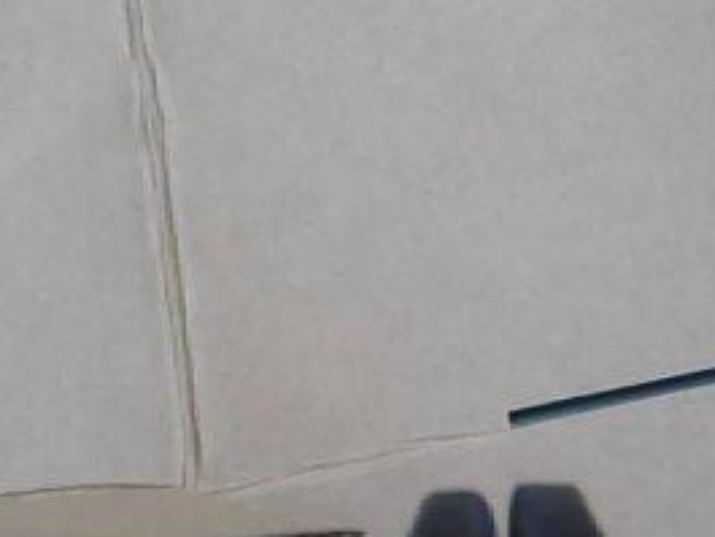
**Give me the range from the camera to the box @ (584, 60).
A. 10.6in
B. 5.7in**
A. 10.6in

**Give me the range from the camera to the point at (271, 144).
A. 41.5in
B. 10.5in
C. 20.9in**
B. 10.5in

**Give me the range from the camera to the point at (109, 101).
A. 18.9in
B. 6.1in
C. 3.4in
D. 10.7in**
D. 10.7in

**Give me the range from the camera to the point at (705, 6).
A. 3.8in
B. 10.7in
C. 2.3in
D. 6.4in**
B. 10.7in

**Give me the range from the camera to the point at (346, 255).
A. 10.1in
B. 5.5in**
A. 10.1in

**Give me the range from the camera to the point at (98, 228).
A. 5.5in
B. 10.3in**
B. 10.3in

